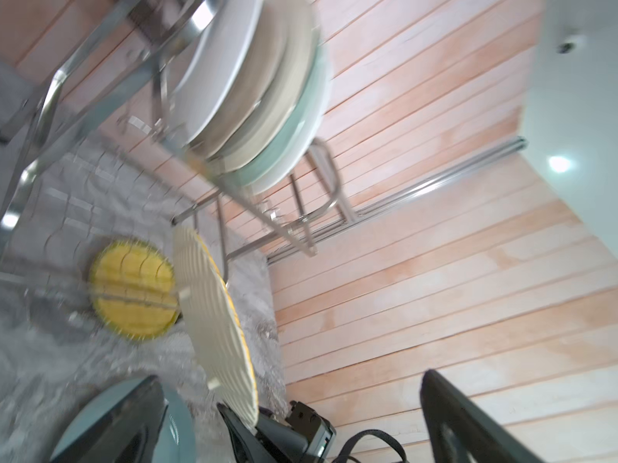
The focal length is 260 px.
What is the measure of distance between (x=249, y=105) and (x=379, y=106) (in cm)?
56.9

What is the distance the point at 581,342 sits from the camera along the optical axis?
662 millimetres

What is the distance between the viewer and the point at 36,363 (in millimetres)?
297

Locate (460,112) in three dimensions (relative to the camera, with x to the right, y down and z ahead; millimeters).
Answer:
(427, -314, 778)

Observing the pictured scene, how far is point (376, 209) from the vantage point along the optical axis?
98.8 cm

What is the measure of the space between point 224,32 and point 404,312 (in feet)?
2.696

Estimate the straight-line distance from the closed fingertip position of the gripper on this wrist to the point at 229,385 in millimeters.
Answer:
117

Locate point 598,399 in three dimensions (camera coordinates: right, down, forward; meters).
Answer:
(0.642, 0.349, 0.614)

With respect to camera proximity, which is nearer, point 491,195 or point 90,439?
point 90,439

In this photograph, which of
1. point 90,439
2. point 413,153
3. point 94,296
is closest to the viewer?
point 90,439

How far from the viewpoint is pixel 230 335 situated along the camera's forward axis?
0.168 metres

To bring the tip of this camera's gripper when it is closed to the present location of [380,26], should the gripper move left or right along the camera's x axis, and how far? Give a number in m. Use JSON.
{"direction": "right", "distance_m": 0.155}

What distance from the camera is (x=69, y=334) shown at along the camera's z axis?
1.115ft

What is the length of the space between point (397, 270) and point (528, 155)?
1.749 ft

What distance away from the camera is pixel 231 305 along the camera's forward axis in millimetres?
168

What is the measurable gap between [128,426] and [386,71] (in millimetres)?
739

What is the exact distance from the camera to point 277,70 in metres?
0.228

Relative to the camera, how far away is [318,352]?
2.863 feet

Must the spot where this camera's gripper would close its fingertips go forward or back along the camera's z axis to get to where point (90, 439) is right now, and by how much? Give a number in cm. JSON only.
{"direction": "back", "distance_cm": 3.1}

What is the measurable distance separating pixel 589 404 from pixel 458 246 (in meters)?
0.425

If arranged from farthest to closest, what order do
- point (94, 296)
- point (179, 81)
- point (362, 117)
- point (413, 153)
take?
point (413, 153), point (362, 117), point (94, 296), point (179, 81)

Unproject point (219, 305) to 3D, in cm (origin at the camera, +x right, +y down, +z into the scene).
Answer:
(-6.1, 4.7, 17.0)

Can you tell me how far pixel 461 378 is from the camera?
712 millimetres

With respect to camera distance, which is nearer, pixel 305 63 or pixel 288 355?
pixel 305 63

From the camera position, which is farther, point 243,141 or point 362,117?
point 362,117

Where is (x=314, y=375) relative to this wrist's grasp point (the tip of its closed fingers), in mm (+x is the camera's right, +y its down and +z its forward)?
(22, 391, 755)

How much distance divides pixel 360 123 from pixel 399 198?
1.138 ft
